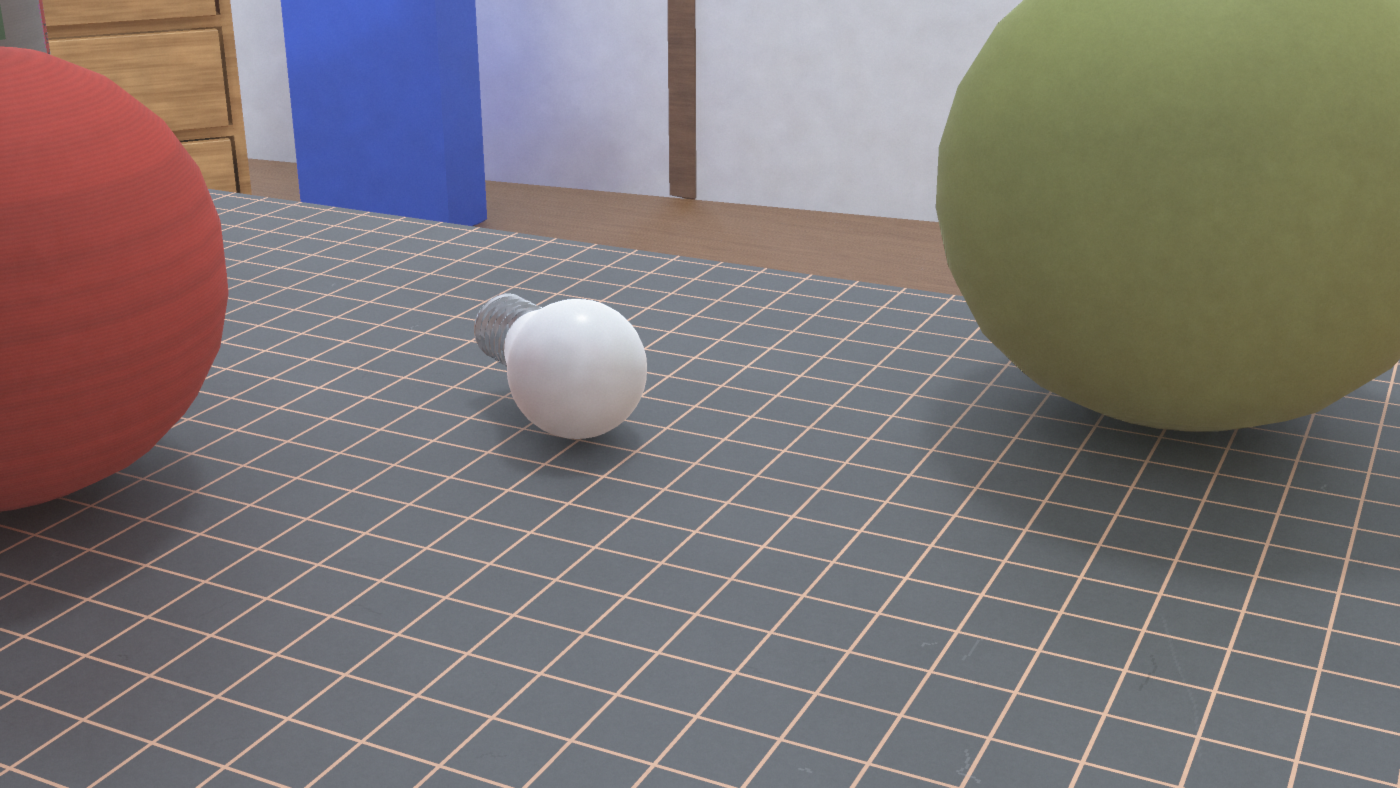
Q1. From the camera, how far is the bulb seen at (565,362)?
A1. I'd say 25 cm.

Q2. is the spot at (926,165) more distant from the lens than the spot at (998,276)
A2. Yes

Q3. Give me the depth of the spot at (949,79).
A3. 282 cm, roughly.

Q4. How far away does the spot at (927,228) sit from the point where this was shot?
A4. Estimated at 288 cm.

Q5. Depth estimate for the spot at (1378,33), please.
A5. 22 cm from the camera.

